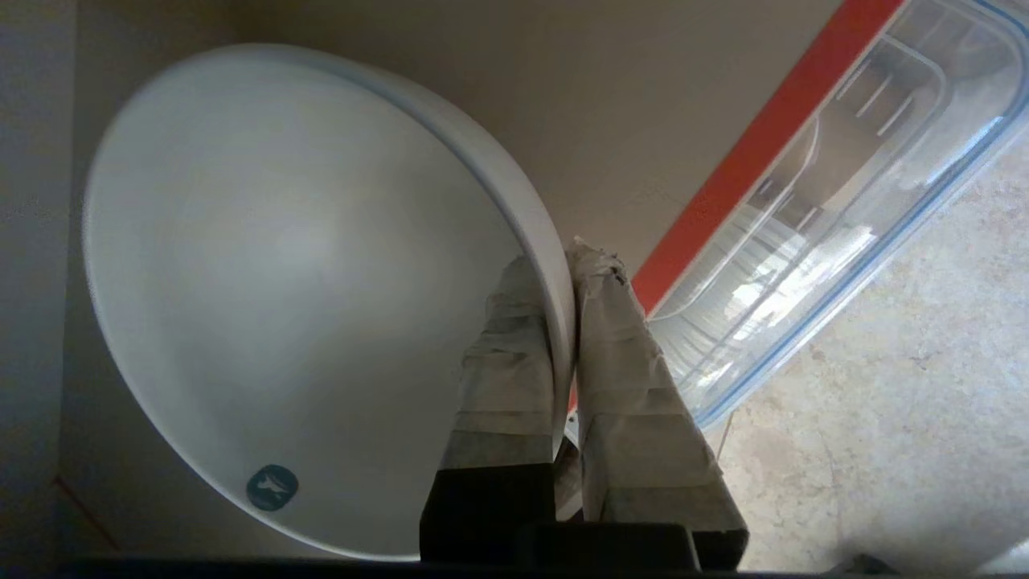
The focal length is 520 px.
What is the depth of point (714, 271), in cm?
31.3
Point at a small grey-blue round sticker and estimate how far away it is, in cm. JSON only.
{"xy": [273, 485], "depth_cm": 14.2}
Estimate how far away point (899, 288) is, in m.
0.49
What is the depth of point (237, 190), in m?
0.14
